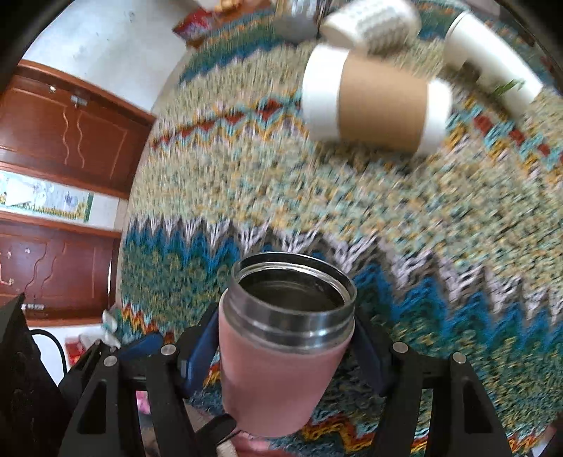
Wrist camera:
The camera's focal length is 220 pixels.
what is distance of the surface at (x=430, y=316) to the camera
Report lengths in mm. A rough figure will do.
Answer: about 95 mm
The surface at (x=353, y=206) — depth? Report lengths in mm. A rough figure will do.
Answer: about 121 mm
Determine whether the surface at (x=170, y=201) is positioned at a distance of less than 500 mm from the camera. (Y/N)
Answer: Y
Determine whether the surface at (x=413, y=145) or the surface at (x=264, y=210) is closer to the camera.
Answer: the surface at (x=413, y=145)
